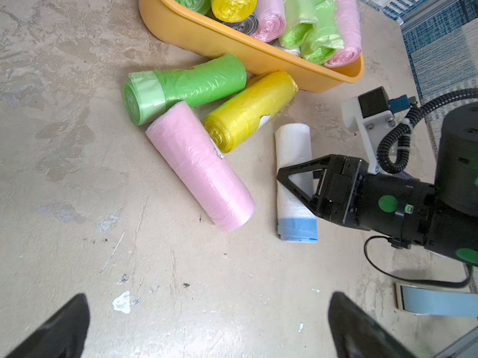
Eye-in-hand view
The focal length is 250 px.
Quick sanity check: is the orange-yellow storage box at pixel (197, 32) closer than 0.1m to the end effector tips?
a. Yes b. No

b

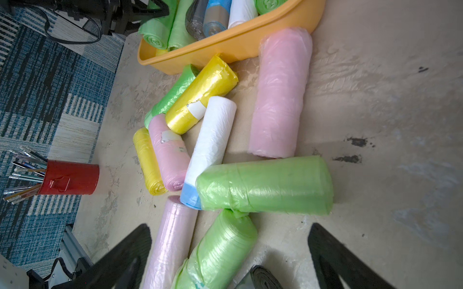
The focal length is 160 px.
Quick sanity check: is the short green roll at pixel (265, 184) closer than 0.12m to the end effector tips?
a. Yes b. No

a

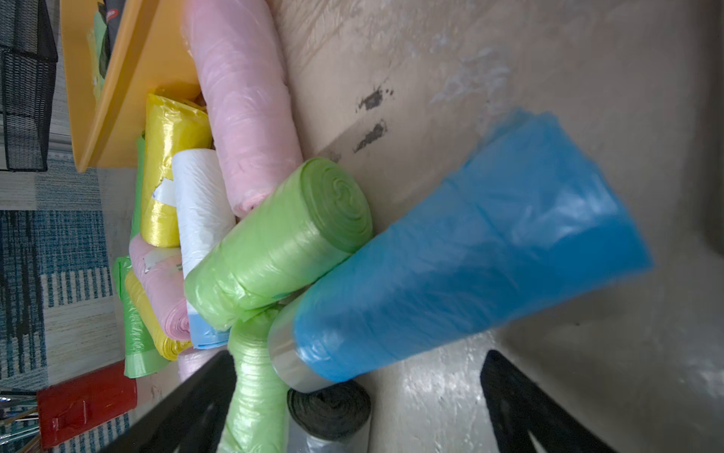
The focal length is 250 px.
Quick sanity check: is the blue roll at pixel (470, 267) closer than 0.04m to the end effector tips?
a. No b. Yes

a

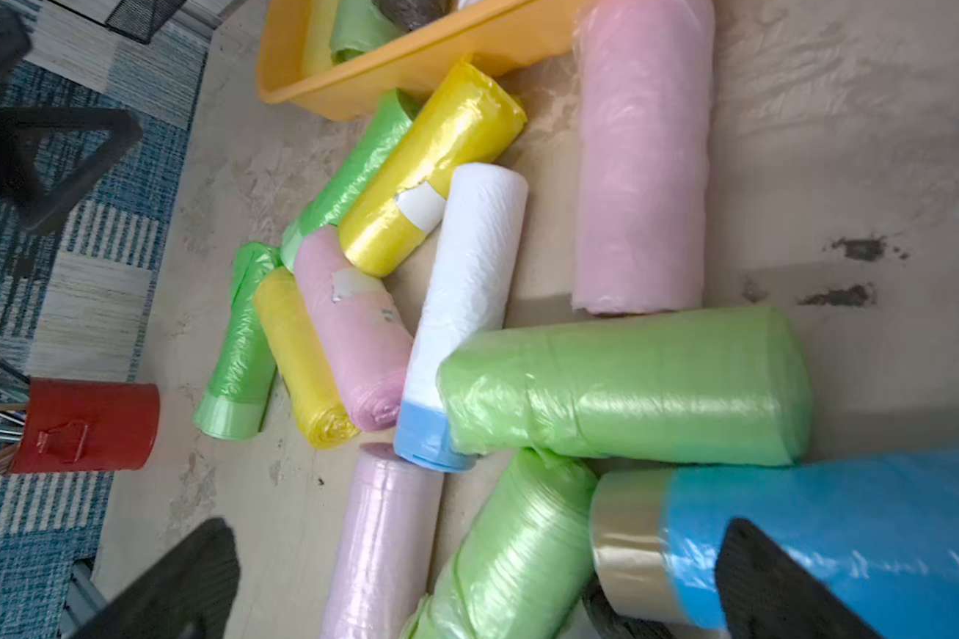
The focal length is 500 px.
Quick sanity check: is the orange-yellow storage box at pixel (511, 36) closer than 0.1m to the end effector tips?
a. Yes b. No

b

